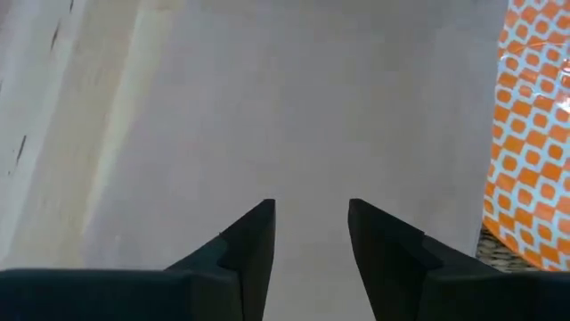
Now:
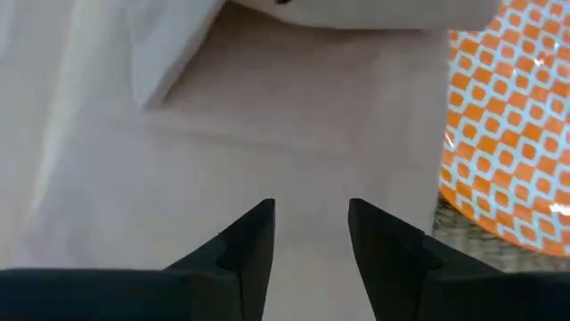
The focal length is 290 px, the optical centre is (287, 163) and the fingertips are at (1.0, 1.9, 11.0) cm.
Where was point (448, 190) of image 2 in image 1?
[491, 221]
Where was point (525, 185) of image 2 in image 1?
[567, 219]
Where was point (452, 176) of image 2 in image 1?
[494, 207]
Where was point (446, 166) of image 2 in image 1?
[488, 197]
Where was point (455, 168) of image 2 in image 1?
[496, 200]
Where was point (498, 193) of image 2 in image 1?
[541, 226]
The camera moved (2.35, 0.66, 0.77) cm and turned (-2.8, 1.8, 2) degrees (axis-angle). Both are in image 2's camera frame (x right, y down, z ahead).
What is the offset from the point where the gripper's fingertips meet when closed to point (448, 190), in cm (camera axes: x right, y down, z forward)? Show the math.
Match in image 1: (491, 221)
Lens distortion: small
Without the rotation = (491, 221) rotated by (2.8, -1.8, -2) degrees = (478, 199)
Parallax in x = 478 − 448 = 30 px
Pixels from centre = 478 − 287 = 191 px
Depth = (focal length × move right − pixels from centre × move ahead) / parallax = (290 × 2.35 − 191 × 0.77) / 30 = (681.5 − 147.07) / 30 = 534.43 / 30 = 17.8 cm
Right of the camera = (x − centre x) × depth / focal length = (448 − 287) × 17.8 / 290 = 9.9 cm
Down from the camera = (y − centre y) × depth / focal length = (190 − 163) × 17.8 / 290 = 1.7 cm
From the fingertips = (right, down, depth) − fingertips = (9.9, 1.7, 17.8) − (1.0, 1.9, 11.0) = (8.9, -0.2, 6.8) cm
Between the fingers? no
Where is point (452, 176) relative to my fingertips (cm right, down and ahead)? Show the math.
Match in image 1: (494, 207)
Lens distortion: small
Without the rotation = (494, 207) rotated by (2.8, -1.8, -2) degrees = (481, 185)
Parallax in x = 481 − 452 = 29 px
Pixels from centre = 481 − 287 = 194 px
Depth = (focal length × move right − pixels from centre × move ahead) / parallax = (290 × 2.35 − 194 × 0.77) / 29 = (681.5 − 149.38) / 29 = 532.12 / 29 = 18.3 cm
Right of the camera = (x − centre x) × depth / focal length = (452 − 287) × 18.3 / 290 = 10.4 cm
Down from the camera = (y − centre y) × depth / focal length = (176 − 163) × 18.3 / 290 = 0.8 cm
From the fingertips = (right, down, depth) − fingertips = (10.4, 0.8, 18.3) − (1.0, 1.9, 11.0) = (9.4, -1.1, 7.3) cm
Between the fingers? no
